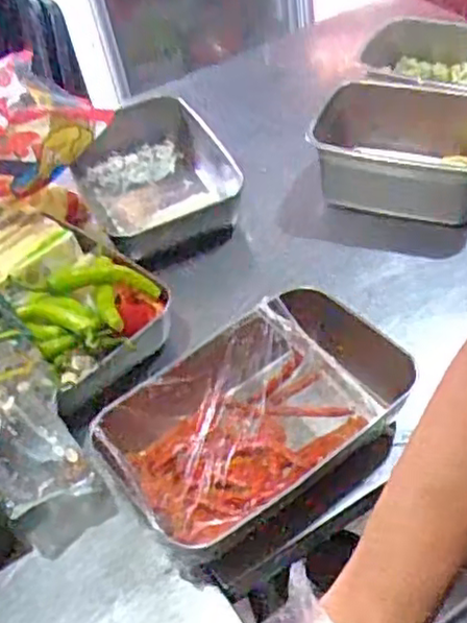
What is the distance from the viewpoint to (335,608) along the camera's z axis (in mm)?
344

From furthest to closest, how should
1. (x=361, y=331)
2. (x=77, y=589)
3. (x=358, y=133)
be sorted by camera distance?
(x=358, y=133)
(x=361, y=331)
(x=77, y=589)

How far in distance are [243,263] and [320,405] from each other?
209 millimetres

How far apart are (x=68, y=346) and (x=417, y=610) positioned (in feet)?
1.200

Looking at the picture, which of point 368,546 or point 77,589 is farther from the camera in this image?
point 77,589

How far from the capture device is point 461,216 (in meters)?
0.714

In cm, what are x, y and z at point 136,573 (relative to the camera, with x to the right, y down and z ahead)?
(-7.1, 19.0, 51.3)

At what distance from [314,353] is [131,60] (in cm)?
162.2

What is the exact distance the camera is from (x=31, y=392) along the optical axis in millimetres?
558

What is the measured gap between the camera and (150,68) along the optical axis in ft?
6.575

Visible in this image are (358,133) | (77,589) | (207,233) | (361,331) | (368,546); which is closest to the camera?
(368,546)

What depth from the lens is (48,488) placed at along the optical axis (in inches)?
20.20

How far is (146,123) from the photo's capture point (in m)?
0.894

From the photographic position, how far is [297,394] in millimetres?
574

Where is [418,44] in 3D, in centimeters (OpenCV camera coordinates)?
(21.1, -30.2, 84.3)

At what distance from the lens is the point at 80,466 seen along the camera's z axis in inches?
20.63

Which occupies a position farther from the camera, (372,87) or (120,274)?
(372,87)

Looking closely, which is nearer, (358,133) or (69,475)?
(69,475)

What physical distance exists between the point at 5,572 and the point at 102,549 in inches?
2.85

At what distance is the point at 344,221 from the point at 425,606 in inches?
19.76

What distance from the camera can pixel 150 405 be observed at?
21.63 inches

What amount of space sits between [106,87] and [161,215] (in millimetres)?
1731

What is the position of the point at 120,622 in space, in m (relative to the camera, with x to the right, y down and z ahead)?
(-0.080, 0.218, 0.493)
